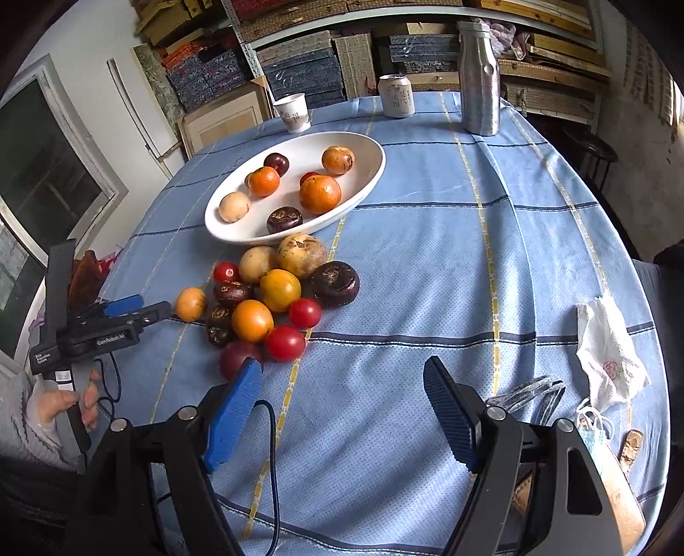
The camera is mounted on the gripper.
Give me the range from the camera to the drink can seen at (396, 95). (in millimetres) The camera is 393 mm from the drink can seen at (396, 95).
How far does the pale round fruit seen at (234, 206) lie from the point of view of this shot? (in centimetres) 31.3 cm or so.
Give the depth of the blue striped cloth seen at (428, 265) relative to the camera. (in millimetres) Estimated at 232 mm.
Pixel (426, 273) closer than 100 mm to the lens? No
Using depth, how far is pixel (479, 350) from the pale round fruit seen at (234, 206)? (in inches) They're about 12.7 in apart.
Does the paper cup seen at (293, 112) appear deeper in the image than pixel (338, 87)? No
